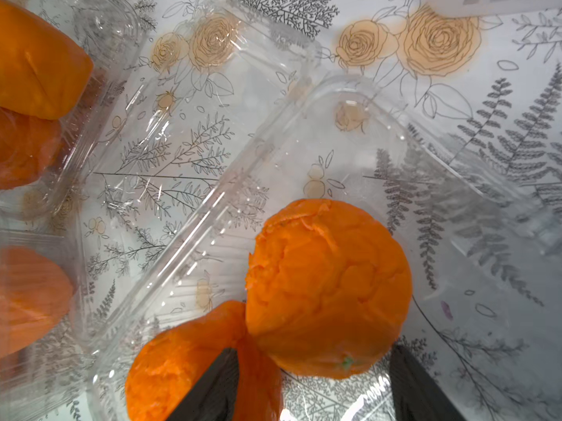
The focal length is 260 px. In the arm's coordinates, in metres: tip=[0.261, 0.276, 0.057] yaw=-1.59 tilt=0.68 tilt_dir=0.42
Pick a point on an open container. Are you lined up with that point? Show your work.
Open container: pixel (338, 108)
Where the gripper would land if lowered straight down: (311, 362)
Gap right in the image: about 0.001 m
Gap up in the image: about 0.114 m
Image right, in the arm's axes = (cos(yaw), sin(yaw)) = (cos(-1.59), sin(-1.59)) = (-0.019, -1.000)
Image up, in the arm's axes = (-sin(yaw), cos(yaw)) = (1.000, -0.019)
Move = gap right * image right + gap up * image up = 0.001 * (-0.019, -1.000) + 0.114 * (1.000, -0.019) = (0.114, -0.003) m
Goal = tip + move = (0.261, 0.276) + (0.114, -0.003) = (0.375, 0.273) m
Distance to move = sqrt(0.114^2 + (-0.003)^2) = 0.114 m
Lined up (within 0.02 m)? 0.114 >= 0.02, so no
